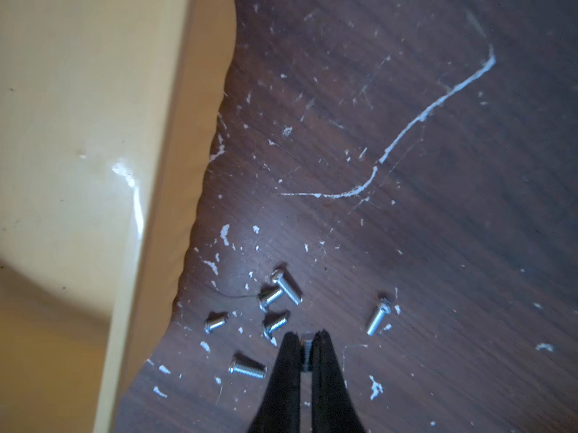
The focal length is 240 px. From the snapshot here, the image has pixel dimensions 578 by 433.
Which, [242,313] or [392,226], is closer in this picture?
[392,226]

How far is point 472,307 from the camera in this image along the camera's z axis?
5.58 inches

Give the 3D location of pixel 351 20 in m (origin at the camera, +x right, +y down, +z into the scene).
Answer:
(0.030, -0.087, 0.112)

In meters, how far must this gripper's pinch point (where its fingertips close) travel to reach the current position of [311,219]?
0.065

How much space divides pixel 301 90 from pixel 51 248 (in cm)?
17.9

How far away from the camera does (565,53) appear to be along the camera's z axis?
4.14 inches

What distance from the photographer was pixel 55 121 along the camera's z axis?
5.49 inches

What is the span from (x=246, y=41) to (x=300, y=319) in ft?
0.489

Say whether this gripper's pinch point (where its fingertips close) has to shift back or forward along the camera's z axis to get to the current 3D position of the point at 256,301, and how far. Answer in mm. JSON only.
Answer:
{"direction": "forward", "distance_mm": 60}

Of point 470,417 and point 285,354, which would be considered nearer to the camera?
point 285,354

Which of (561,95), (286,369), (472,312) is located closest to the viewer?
(286,369)

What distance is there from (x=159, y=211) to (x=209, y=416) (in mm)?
179

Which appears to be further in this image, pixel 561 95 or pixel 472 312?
pixel 472 312

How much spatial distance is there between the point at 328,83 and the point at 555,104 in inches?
4.37

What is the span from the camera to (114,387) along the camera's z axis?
0.094m

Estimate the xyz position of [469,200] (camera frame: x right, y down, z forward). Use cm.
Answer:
(9.8, -0.8, 12.7)

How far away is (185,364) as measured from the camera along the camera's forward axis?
176 mm

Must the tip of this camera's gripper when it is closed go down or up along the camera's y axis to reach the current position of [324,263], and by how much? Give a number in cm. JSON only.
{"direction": "up", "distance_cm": 2.3}

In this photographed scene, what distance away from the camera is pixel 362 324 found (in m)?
0.153

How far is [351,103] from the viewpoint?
121mm

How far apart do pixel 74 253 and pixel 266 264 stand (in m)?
0.121

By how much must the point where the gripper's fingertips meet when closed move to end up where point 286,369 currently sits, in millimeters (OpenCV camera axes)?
(-6, -6, -21)

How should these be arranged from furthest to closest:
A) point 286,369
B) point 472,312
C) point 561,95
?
point 472,312
point 561,95
point 286,369

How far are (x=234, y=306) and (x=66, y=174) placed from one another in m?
0.122

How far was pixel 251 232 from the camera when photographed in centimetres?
14.5

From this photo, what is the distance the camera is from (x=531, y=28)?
104mm

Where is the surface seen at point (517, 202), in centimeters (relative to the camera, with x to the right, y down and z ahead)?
(12.3, -0.7, 12.4)
